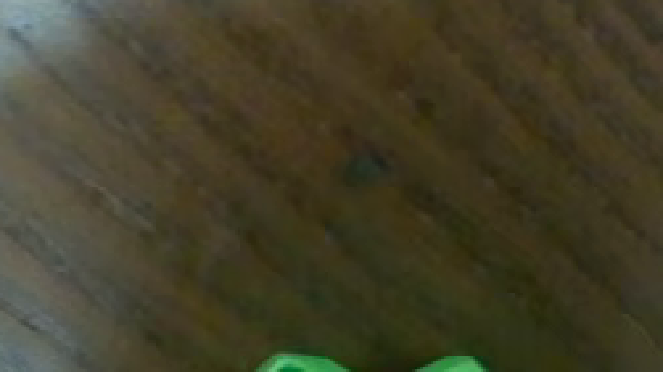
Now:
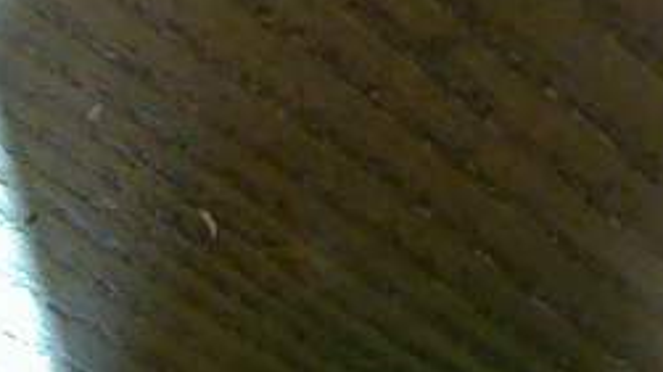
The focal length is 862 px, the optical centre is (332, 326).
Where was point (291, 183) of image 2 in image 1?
out of view
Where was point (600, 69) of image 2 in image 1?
out of view
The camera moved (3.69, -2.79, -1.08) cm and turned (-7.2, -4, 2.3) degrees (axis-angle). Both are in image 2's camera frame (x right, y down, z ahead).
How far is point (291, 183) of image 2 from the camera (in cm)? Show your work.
Same point in image 1: out of view, so can't triangulate
Estimated depth: about 6.6 cm
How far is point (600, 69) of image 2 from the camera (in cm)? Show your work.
Same point in image 1: out of view, so can't triangulate
Estimated depth: about 6.0 cm
